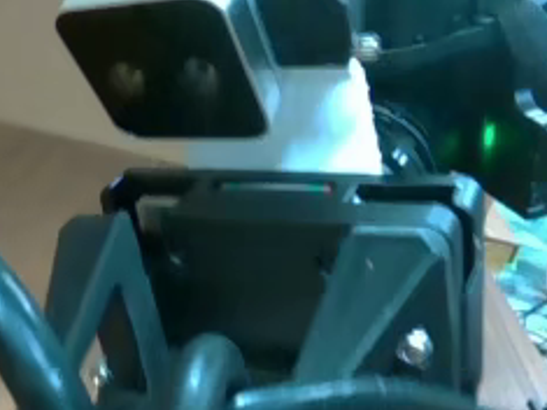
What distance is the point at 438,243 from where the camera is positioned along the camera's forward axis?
0.17m

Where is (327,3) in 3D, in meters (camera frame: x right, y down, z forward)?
(0.010, -0.042, 0.166)

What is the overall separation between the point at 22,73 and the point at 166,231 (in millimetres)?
795

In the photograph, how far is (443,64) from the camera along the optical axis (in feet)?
0.78

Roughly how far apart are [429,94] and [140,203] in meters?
0.10

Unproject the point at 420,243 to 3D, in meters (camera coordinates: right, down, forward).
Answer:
(0.029, 0.008, 0.164)

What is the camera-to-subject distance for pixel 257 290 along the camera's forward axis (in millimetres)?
196

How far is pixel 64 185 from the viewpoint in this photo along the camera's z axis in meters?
0.81

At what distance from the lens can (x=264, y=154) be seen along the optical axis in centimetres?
19.8

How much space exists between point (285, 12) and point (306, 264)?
0.192 ft

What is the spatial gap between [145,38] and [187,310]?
0.261 feet

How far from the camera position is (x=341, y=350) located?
15.0cm

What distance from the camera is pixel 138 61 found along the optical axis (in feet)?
0.56

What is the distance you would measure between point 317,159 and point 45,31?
0.79m

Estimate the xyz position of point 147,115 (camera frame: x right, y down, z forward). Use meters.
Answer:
(-0.031, -0.022, 0.183)

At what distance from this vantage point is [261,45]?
17.0 cm

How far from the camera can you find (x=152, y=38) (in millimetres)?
163
